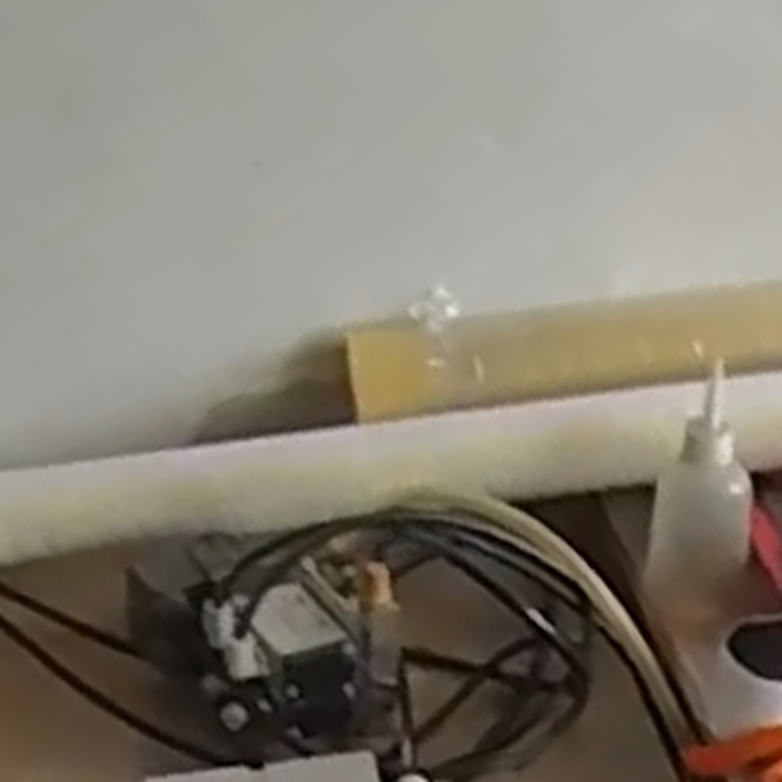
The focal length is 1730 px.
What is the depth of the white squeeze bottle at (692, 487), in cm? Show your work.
Endpoints: (720, 362), (678, 639)
Actual size ≈ 13.3 cm
Size in the image = √((720 - 678)² + (639 - 362)²) = 280 px
Depth = focal length × actual size / size in the image = 1730 × 13.3 / 280 = 82.2 cm
